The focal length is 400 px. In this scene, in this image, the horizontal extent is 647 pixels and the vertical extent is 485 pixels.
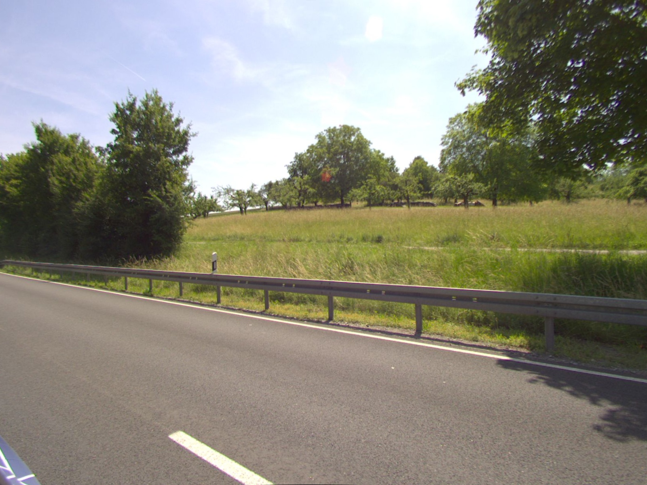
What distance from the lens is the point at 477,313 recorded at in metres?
6.27

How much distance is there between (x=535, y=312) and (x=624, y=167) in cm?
745

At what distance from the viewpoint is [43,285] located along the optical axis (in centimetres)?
1800

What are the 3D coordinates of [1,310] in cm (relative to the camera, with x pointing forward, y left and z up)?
(1030, 839, -171)

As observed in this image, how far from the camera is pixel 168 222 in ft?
72.2

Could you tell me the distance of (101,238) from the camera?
25437 mm

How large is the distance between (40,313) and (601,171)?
13.6 metres

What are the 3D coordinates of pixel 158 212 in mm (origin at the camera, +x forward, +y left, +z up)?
(23025, 9497, 1695)

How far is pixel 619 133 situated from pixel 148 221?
73.0 feet

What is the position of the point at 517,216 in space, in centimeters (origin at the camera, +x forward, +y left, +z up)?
(2313, -1100, 145)

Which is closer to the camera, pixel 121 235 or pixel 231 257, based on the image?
pixel 231 257

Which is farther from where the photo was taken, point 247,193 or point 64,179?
point 247,193

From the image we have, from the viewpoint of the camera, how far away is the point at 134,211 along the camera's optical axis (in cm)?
2237

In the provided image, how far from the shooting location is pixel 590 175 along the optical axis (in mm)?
9500

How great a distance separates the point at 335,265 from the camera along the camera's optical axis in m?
13.8

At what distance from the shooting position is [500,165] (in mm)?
42146

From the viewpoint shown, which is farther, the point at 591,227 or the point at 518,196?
the point at 518,196

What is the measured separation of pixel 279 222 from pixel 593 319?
3271cm

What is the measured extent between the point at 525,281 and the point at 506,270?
2.90 feet

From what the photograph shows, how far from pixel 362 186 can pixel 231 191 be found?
31.1 metres

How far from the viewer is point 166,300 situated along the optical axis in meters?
12.4

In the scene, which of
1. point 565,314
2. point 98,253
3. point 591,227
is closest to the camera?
point 565,314

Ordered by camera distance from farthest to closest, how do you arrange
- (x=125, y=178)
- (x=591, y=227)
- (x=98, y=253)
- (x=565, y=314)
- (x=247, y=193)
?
(x=247, y=193) → (x=98, y=253) → (x=125, y=178) → (x=591, y=227) → (x=565, y=314)
